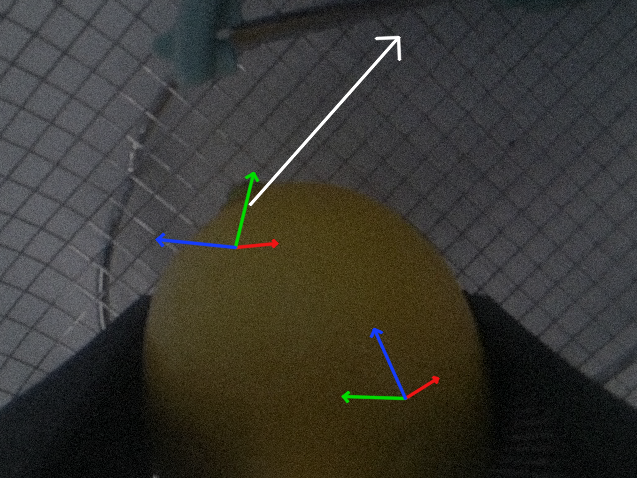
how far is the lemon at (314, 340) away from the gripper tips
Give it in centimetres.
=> 4.0 centimeters
